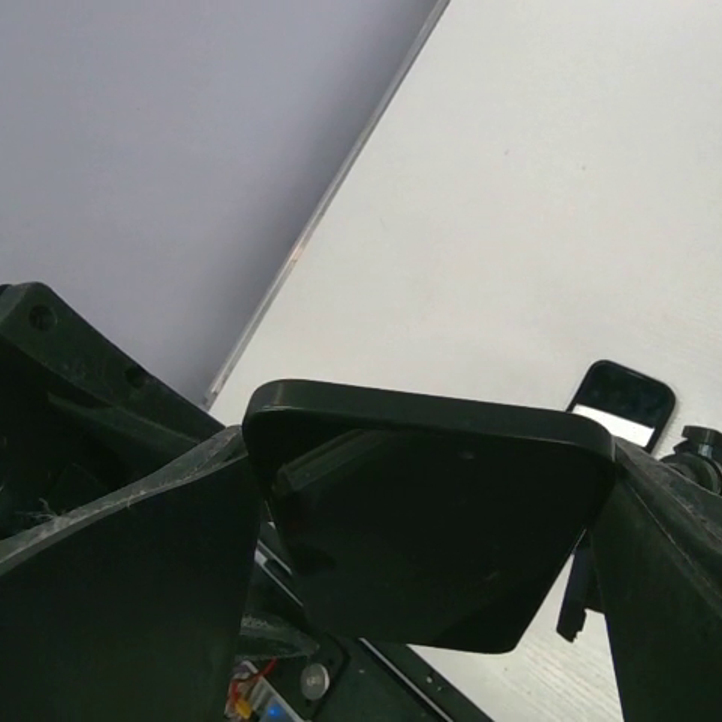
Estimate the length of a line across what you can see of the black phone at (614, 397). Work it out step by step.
Real span ~ 7.6 cm
Endpoints: (582, 381), (667, 423)
Span in pixels = sqrt((667 - 582)**2 + (423 - 381)**2) = 95 px
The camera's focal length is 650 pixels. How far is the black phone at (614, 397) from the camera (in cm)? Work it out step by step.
Depth = focal length * real span / span in pixels = 650 * 7.6 / 95 = 52.0 cm
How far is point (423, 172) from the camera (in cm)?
72.5
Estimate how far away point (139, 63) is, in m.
0.624
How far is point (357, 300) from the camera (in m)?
0.711
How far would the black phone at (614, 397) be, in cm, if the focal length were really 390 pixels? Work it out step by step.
Depth = focal length * real span / span in pixels = 390 * 7.6 / 95 = 31.2 cm
